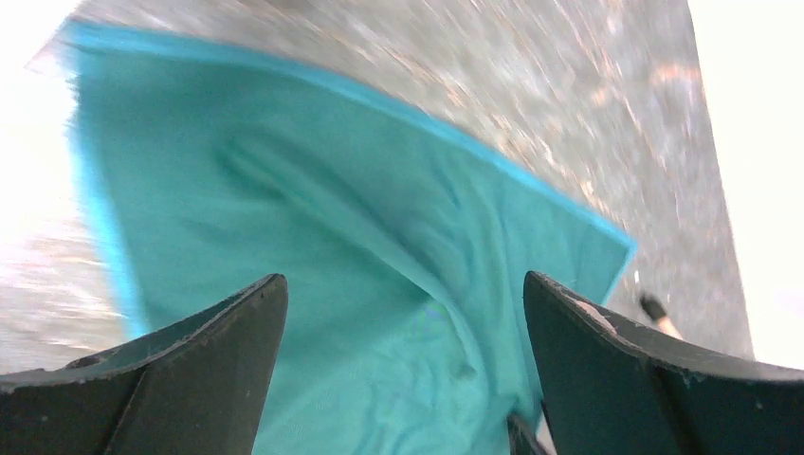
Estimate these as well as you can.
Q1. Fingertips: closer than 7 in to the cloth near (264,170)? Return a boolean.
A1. True

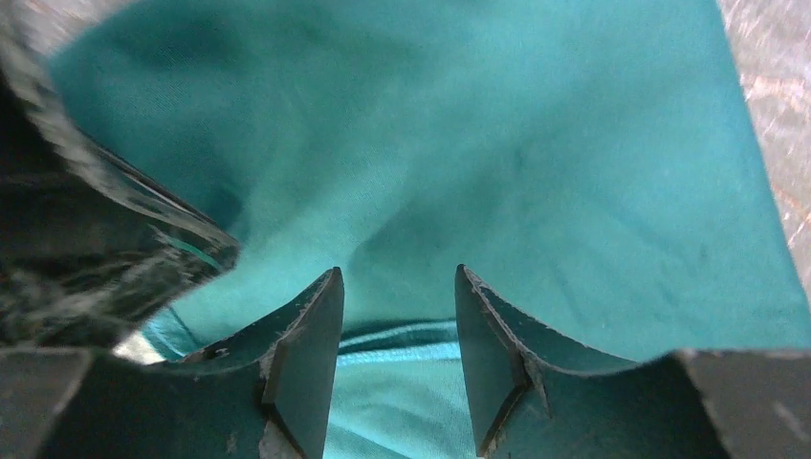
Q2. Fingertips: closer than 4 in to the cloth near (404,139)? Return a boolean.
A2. True

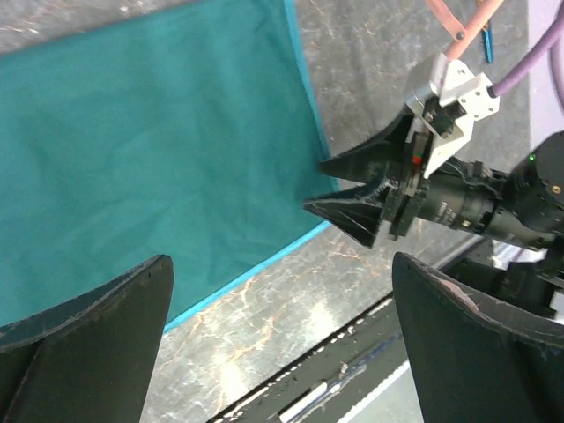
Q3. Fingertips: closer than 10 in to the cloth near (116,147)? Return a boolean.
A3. True

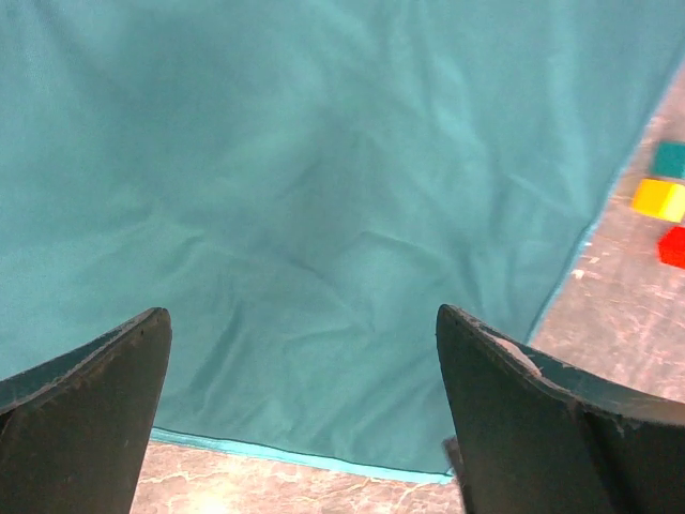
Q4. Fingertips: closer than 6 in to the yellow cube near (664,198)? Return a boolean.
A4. False

